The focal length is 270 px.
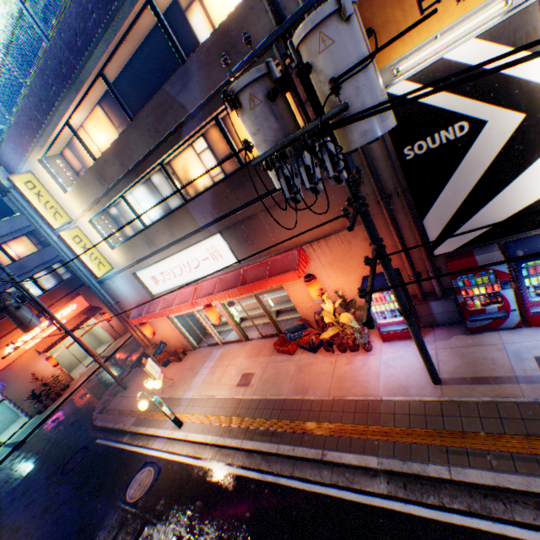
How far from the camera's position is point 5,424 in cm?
2020

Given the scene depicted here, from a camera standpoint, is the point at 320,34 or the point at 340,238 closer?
the point at 320,34

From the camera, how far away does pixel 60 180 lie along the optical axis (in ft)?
38.9

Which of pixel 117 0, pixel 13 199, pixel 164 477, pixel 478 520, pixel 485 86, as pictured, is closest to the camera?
pixel 478 520

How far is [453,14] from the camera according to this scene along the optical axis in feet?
16.0

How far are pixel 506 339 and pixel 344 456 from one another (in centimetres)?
500

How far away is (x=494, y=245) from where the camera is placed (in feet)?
22.1

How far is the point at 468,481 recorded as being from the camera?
5.00 metres

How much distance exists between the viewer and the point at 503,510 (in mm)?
4617

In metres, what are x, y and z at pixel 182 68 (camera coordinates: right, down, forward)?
(-2.35, -5.42, 7.28)

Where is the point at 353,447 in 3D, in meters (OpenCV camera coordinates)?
(2.01, 4.30, 6.53)

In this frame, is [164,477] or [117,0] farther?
[164,477]

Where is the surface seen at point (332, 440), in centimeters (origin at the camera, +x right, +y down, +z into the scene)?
(160, 438, 695)

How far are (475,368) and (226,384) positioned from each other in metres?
8.51

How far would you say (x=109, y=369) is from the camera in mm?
15039

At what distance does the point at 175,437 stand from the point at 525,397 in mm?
10494

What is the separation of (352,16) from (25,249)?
2765cm

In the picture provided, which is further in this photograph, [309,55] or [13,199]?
[13,199]

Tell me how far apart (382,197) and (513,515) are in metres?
6.51

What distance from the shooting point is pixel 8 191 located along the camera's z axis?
12.7m

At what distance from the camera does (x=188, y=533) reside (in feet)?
23.1

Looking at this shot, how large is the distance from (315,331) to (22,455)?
19.3 m

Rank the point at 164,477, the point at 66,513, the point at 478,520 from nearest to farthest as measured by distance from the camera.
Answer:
1. the point at 478,520
2. the point at 164,477
3. the point at 66,513
